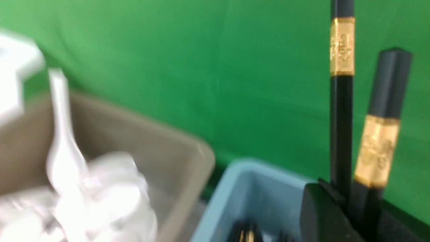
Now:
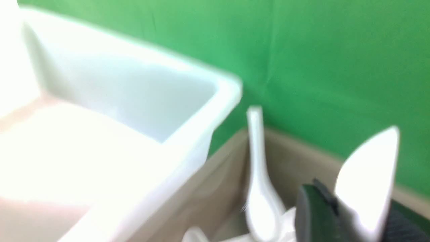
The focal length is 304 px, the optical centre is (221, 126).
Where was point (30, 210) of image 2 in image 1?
out of view
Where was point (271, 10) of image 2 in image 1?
out of view
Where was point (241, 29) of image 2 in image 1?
out of view
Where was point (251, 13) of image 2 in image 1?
out of view
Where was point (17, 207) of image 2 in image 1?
out of view
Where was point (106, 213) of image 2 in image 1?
out of view
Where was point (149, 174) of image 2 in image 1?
out of view
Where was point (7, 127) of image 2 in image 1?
out of view
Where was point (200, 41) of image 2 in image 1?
out of view
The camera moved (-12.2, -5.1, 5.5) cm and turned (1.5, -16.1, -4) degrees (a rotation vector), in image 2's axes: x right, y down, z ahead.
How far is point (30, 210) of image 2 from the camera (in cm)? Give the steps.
In image 1: out of view, so can't triangulate
Depth ≈ 38.2 cm
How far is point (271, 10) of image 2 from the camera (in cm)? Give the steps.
In image 1: out of view, so can't triangulate
Depth ≈ 31.5 cm
